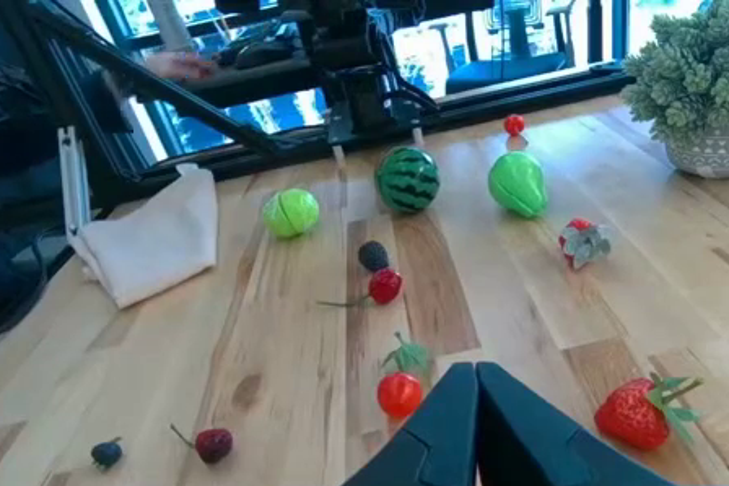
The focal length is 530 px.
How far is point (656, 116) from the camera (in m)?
0.428
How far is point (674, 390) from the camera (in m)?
0.274
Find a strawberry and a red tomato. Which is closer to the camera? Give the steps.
Strawberry: at (635, 416), depth ≈ 24.4 cm
Red tomato: at (399, 390), depth ≈ 29.0 cm
Comparison: 24.4 < 29.0
Closer: strawberry
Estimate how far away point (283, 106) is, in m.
1.105
